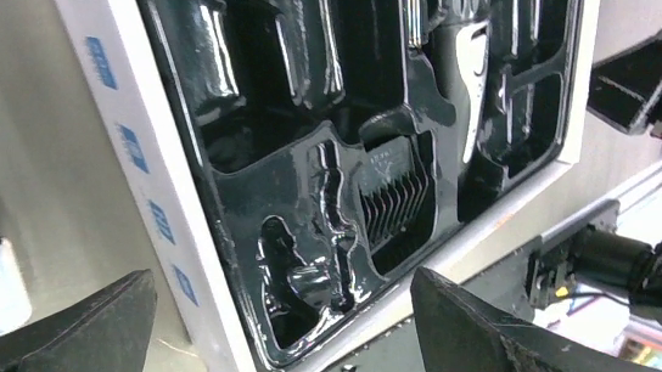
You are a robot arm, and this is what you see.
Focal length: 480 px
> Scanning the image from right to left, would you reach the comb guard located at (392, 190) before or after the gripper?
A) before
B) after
A
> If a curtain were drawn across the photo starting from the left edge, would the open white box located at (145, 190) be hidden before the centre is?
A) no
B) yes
B
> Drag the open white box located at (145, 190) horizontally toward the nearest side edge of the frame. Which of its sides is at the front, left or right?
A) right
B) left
B
